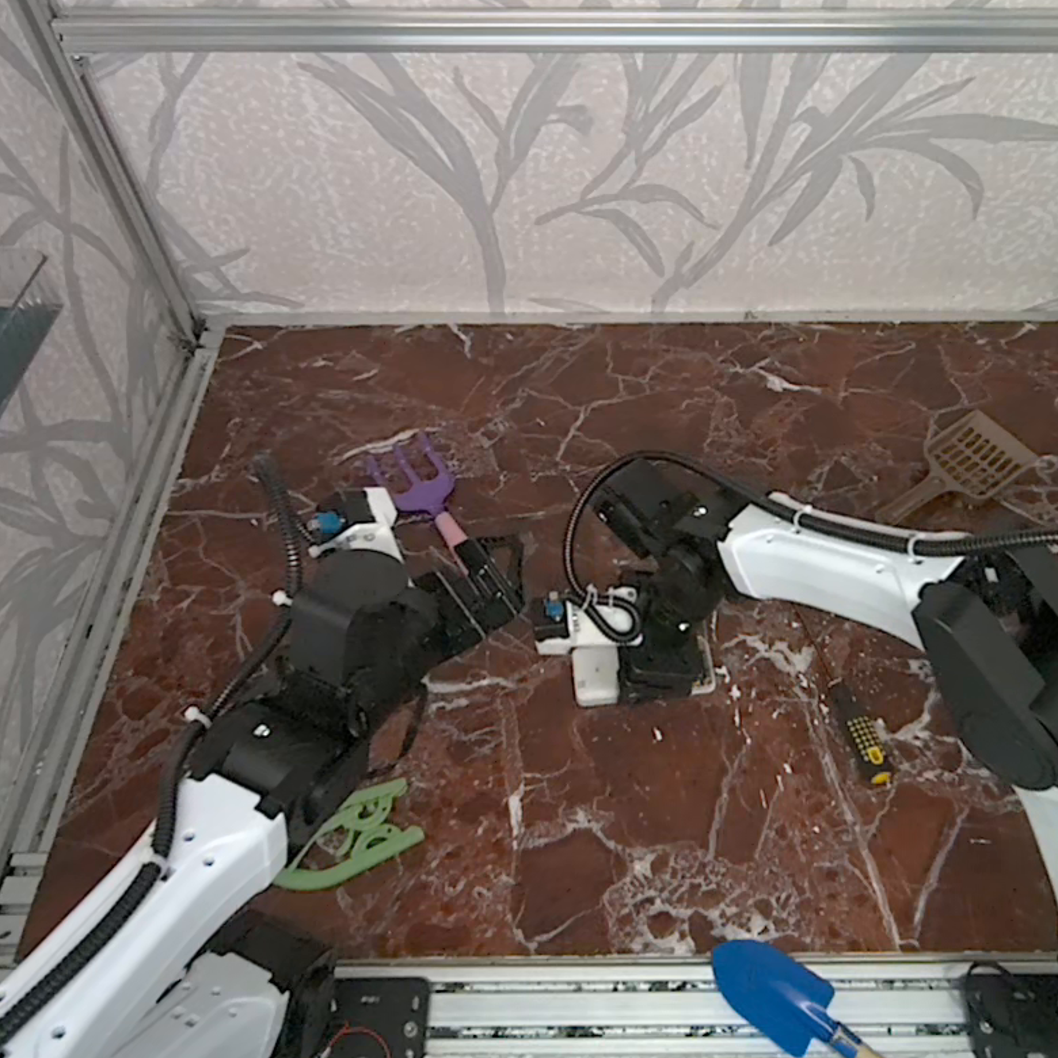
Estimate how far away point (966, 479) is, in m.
1.096
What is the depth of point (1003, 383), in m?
1.196
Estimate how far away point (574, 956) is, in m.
0.795
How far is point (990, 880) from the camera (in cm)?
83.8
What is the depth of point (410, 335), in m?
1.241
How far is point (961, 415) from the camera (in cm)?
114.4
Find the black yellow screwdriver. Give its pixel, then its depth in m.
(863, 734), 0.888 m
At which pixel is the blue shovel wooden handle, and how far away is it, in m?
(788, 1000), 0.769 m
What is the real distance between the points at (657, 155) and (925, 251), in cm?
36.3
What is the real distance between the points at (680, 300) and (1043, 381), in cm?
45.0
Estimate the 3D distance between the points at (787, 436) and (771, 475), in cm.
5.8
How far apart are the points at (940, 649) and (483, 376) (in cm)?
74.7
